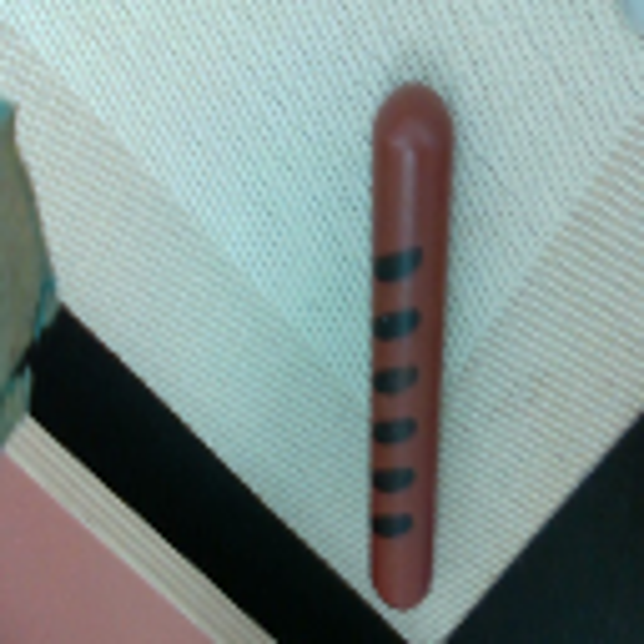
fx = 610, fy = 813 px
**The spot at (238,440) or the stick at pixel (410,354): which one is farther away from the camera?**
spot at (238,440)

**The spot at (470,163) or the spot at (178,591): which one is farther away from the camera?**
spot at (178,591)

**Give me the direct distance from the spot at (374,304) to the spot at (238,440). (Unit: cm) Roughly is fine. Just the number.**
5

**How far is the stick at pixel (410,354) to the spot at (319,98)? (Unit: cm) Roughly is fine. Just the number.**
5

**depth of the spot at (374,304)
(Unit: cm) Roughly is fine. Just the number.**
16

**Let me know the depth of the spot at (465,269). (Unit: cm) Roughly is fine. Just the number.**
16

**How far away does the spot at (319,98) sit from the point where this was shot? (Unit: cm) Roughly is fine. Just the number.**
15

